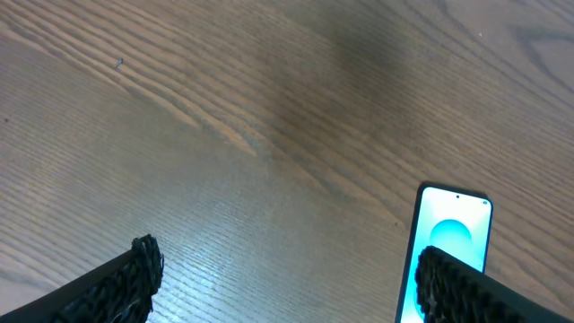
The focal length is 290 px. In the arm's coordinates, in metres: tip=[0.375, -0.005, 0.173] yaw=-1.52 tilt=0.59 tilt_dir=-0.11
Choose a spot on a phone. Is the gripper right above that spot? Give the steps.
Phone: at (453, 210)
Going straight down, the gripper lands at: (266, 221)
Offset right in the image ≈ 0.182 m
Offset up in the image ≈ 0.011 m
Image right, in the arm's axes = (cos(yaw), sin(yaw)) = (cos(-1.52), sin(-1.52)) = (0.051, -0.999)
Image up, in the arm's axes = (-sin(yaw), cos(yaw)) = (0.999, 0.051)
Move = offset right * image right + offset up * image up = 0.182 * (0.051, -0.999) + 0.011 * (0.999, 0.051) = (0.020, -0.181) m
New position = tip + move = (0.375, -0.005) + (0.020, -0.181) = (0.395, -0.186) m
Distance to move = sqrt(0.020^2 + (-0.181)^2) = 0.182 m
Lined up (within 0.02 m)? 0.182 >= 0.02, so no
